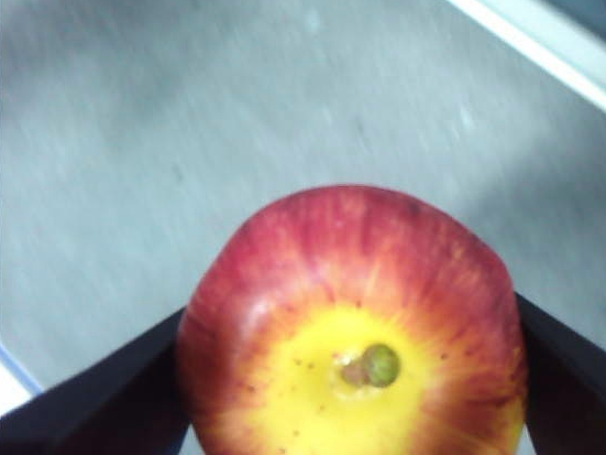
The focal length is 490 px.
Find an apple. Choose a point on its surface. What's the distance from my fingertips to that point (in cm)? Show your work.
Where the fingertips would meet: pixel (359, 308), depth ≈ 12.3 cm
Apple: pixel (352, 328), depth ≈ 7.9 cm
Ahead = object depth - fingertip depth = 7.9 - 12.3 = -4.4 cm
Right of the fingertips ≈ -0.1 cm
Down from the fingertips ≈ -0.7 cm
Distance = √(ahead² + right² + down²) = √((-4.4)² + (-0.1)² + (-0.7)²) = 4.5 cm
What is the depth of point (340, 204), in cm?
8.5
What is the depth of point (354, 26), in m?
0.327
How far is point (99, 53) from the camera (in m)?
0.337
